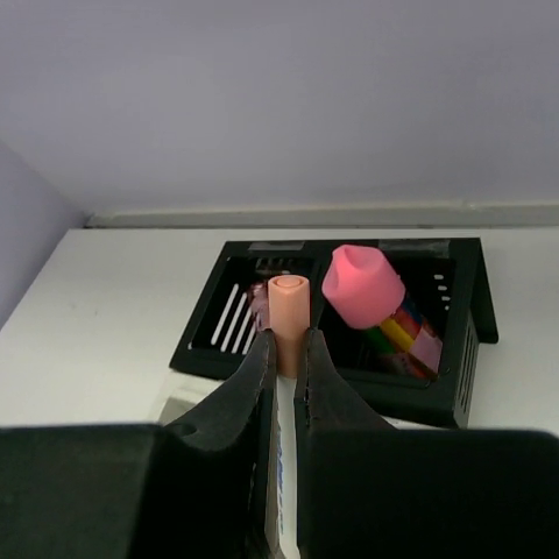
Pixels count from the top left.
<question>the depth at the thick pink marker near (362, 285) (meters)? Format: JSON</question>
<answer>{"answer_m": 0.25}</answer>
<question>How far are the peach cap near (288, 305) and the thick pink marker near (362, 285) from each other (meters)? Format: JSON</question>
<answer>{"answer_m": 0.12}</answer>
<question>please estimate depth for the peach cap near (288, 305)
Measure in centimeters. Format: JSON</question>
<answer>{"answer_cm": 14}</answer>
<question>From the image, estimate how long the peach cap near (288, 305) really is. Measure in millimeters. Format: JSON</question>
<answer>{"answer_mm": 32}</answer>
